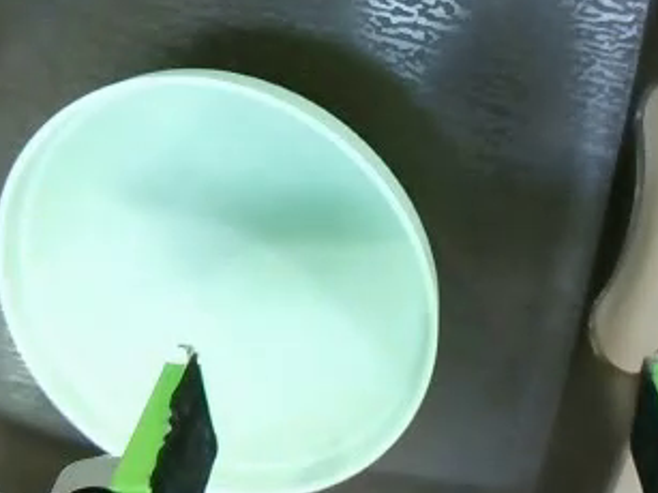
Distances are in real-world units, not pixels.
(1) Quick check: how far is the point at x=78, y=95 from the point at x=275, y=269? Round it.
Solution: 3 in
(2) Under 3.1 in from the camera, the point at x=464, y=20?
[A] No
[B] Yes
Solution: A
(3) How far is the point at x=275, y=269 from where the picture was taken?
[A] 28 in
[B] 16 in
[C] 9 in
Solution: C
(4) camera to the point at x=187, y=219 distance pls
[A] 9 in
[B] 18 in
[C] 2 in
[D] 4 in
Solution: A
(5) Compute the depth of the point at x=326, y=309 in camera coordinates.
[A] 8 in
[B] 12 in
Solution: A
